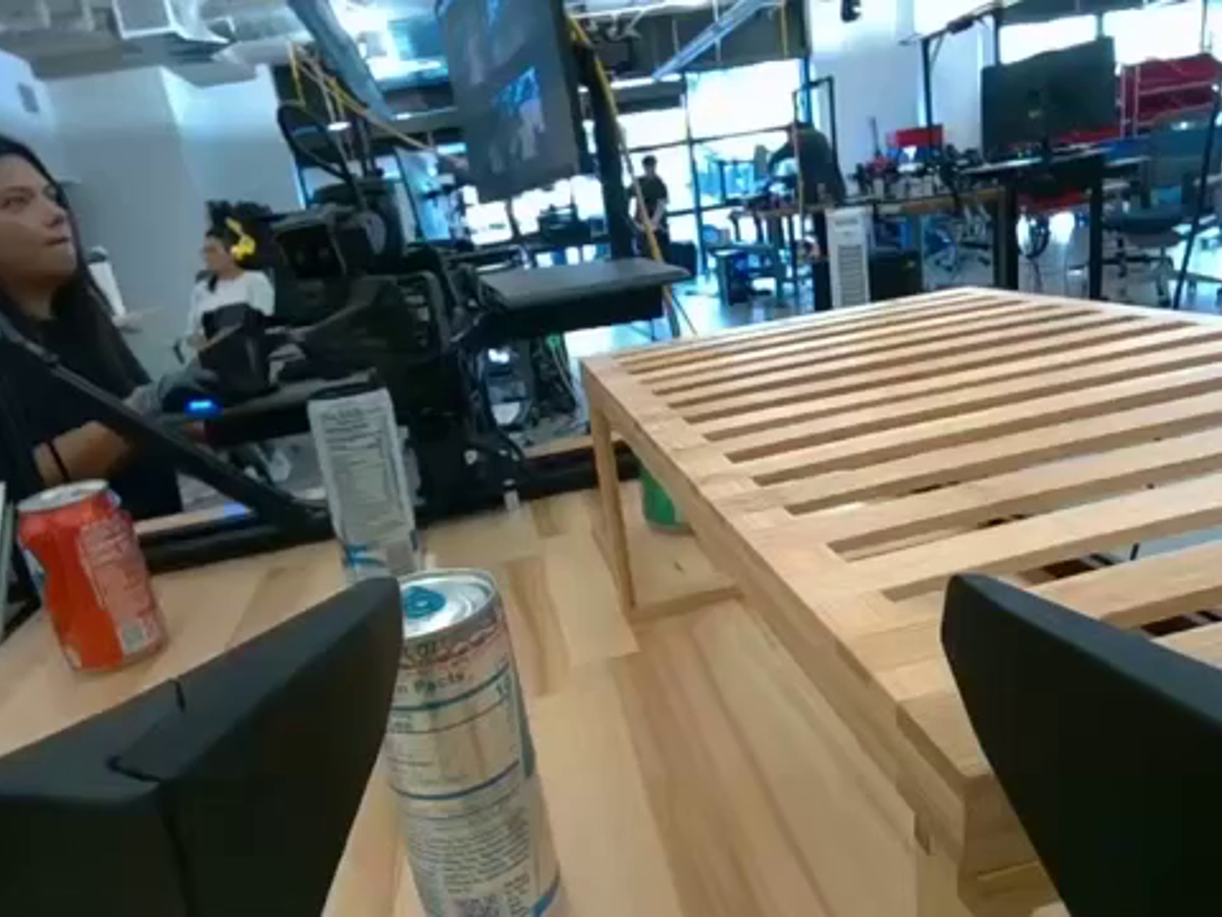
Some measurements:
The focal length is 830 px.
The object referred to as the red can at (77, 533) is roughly 12.6 centimeters long.
